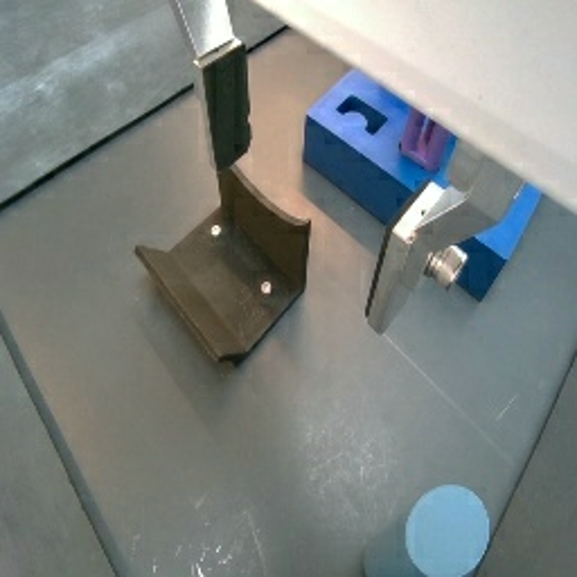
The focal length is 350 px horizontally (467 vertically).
1. If I drew a straight line from point (352,420) to point (167,332), how long would it be?
Options: 27.5 cm | 11.1 cm | 17.5 cm
17.5 cm
2. Point (167,332) is it farther from camera than point (70,197)?
Options: Yes | No
No
3. Along the viewing direction, how far away is point (84,228)?
Options: 37.7 cm | 25.6 cm
37.7 cm
4. Quick one: depth of point (352,420)?
Options: 7.2 cm | 29.0 cm | 18.2 cm | 11.5 cm
29.0 cm
5. How far is point (366,375) from where the picture was taken?
Options: 16.4 cm | 108.6 cm | 30.7 cm | 57.8 cm
30.7 cm
6. What is the depth separation between point (203,48) and point (52,352), the farther of the two?
Options: 29.9 cm | 17.7 cm | 50.6 cm | 85.5 cm
17.7 cm
7. Find the real distance, not the image one, between point (52,352) and point (366,375).
Options: 43.8 cm | 28.0 cm | 68.7 cm
28.0 cm
